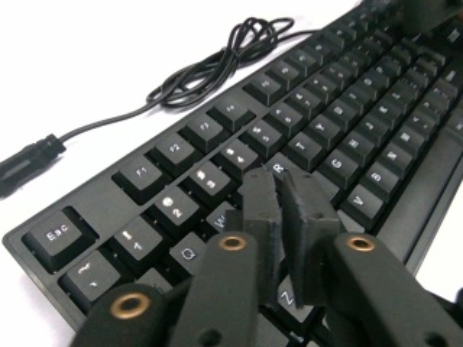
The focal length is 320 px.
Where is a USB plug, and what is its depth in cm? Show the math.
Location: (6, 175)
Opposite edges: (2, 161), (17, 186)
Span in pixels = √((17 − 2)² + (186 − 161)²) = 29 px
Actual span ≈ 1.3 cm
Distance = focal length × actual span ÷ span in pixels = 320 × 1.3 ÷ 29 = 14.3 cm
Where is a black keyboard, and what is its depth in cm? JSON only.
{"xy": [365, 110], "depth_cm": 18.5}
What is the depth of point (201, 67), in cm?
19.8
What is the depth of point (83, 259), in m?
0.110
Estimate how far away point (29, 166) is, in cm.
14.0
